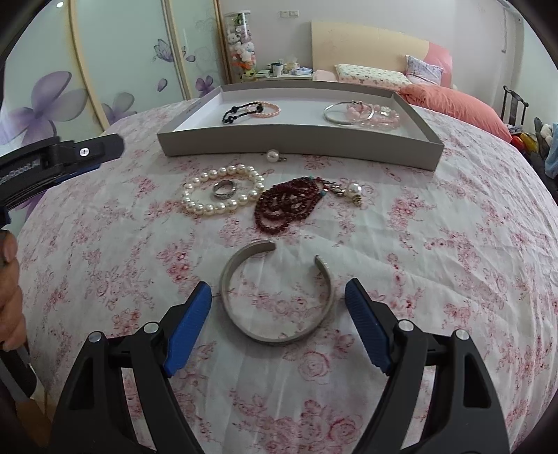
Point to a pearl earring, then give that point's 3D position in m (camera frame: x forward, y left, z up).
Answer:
[354,192], at (0.161, -0.060, 0.027)

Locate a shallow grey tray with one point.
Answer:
(296,145)

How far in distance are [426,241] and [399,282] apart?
0.045 meters

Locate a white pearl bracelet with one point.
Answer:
(223, 190)

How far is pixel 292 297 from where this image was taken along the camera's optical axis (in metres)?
0.120

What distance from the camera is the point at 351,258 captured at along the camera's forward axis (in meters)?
0.133

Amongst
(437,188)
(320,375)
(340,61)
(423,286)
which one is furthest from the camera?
(340,61)

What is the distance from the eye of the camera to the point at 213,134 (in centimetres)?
20.3

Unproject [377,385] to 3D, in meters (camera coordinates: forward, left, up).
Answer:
(0.081, -0.052, -0.083)

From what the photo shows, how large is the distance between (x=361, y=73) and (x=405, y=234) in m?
1.783

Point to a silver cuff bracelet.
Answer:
[276,297]

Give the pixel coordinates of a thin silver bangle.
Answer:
[349, 112]

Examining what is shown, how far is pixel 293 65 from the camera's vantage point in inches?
63.03

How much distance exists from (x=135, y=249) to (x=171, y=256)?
40 mm

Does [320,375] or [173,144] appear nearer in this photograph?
[320,375]

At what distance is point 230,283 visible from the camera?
129mm

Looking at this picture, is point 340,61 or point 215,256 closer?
point 215,256

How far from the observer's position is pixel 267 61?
1.671m

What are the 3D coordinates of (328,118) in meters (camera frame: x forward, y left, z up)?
(0.259, -0.067, 0.145)

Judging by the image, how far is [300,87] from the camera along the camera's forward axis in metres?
0.319

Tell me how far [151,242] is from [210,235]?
0.176 feet

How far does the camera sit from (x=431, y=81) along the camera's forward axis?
1.278 metres

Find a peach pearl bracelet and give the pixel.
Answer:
(269,108)
